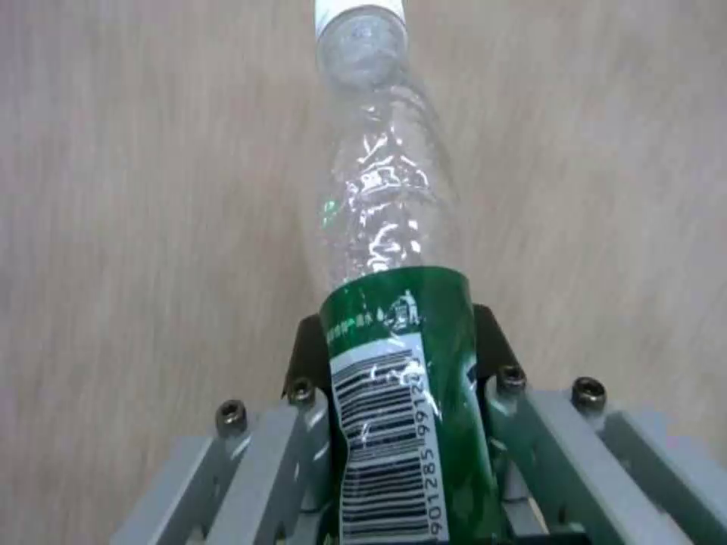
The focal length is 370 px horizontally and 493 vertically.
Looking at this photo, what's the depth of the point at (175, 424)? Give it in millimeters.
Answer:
167 millimeters
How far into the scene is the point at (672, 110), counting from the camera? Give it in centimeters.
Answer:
35.8 centimeters
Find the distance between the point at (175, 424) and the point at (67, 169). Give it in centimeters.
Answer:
11.4 centimeters
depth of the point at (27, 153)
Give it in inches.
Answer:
7.3 inches
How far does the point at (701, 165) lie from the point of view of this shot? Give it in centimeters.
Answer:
34.1 centimeters
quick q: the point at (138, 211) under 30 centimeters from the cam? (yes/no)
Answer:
yes
